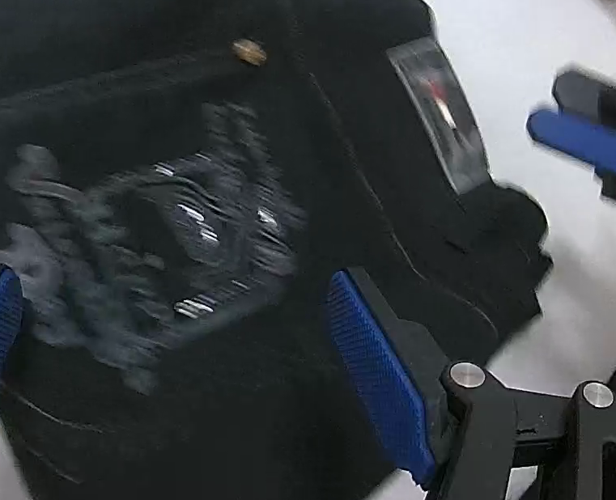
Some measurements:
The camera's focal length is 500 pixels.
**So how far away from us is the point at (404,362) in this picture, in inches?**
3.6

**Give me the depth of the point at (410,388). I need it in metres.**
0.086

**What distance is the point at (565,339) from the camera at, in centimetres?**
25.6

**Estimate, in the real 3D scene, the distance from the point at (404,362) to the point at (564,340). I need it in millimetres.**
212

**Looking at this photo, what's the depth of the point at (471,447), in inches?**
2.8

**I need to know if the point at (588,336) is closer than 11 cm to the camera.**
No.

